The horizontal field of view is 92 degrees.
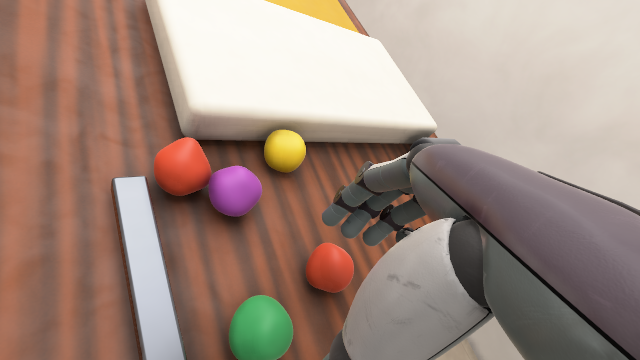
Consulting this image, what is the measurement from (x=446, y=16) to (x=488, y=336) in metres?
1.442

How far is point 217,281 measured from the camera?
0.885ft

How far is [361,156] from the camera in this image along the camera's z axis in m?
0.489

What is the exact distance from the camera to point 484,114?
4.320 ft

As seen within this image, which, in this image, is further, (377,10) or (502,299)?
(377,10)

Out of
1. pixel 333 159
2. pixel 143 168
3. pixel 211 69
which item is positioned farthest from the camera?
pixel 333 159

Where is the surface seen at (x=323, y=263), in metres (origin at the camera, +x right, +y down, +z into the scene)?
(0.003, 0.079, 0.292)

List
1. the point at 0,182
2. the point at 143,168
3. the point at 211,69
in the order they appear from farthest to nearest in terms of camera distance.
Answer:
the point at 211,69
the point at 143,168
the point at 0,182

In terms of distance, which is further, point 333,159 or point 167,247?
point 333,159

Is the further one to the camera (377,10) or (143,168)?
(377,10)

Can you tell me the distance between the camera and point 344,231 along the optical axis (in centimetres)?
22.2

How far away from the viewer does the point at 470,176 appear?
0.291 ft

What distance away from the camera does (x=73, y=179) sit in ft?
0.835

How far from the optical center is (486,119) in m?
1.312

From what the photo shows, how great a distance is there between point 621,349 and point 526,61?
1.445 m

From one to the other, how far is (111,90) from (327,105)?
24.3 centimetres

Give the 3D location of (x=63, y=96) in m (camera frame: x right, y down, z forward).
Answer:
(-0.238, -0.078, 0.288)

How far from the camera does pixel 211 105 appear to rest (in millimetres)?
306

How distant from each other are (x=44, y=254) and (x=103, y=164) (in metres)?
0.086

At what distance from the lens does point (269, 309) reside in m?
0.235

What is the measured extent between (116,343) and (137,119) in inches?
8.15

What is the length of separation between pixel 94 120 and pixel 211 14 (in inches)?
7.68

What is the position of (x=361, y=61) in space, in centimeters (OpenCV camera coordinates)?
(7.4, -21.1, 55.2)
